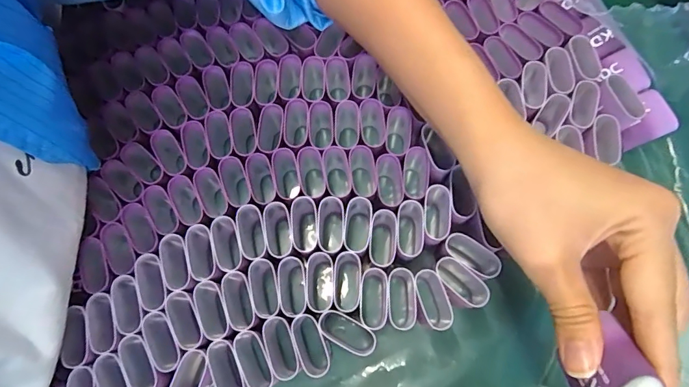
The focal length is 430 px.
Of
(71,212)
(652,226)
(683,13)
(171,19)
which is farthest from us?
(171,19)

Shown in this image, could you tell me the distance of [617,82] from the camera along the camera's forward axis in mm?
285

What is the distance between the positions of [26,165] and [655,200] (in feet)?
0.922

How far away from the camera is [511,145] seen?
0.651 feet

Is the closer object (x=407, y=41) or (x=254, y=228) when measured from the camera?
(x=407, y=41)

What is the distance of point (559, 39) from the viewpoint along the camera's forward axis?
294 mm

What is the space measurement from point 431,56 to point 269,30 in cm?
14.4

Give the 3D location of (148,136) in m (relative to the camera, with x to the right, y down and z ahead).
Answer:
(-0.132, -0.038, 0.289)

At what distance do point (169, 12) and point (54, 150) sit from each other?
0.504ft

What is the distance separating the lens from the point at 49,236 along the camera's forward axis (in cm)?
22.4

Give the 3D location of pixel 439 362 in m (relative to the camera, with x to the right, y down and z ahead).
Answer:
(0.060, 0.108, 0.274)

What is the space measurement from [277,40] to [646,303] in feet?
0.897

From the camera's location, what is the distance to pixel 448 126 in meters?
0.217

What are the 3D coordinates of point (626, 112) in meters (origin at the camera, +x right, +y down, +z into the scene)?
(0.183, -0.053, 0.279)

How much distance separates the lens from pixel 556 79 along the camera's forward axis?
284 millimetres

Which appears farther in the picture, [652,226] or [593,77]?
[593,77]

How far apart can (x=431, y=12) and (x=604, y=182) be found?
0.399 ft

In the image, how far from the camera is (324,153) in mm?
276

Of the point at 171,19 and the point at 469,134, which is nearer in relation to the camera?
the point at 469,134

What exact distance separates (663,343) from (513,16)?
22.6 cm

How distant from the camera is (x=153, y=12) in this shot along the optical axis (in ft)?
1.038

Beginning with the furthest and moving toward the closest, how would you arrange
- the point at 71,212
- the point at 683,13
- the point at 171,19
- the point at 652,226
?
the point at 171,19 → the point at 683,13 → the point at 71,212 → the point at 652,226

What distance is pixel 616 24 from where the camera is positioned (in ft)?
0.942
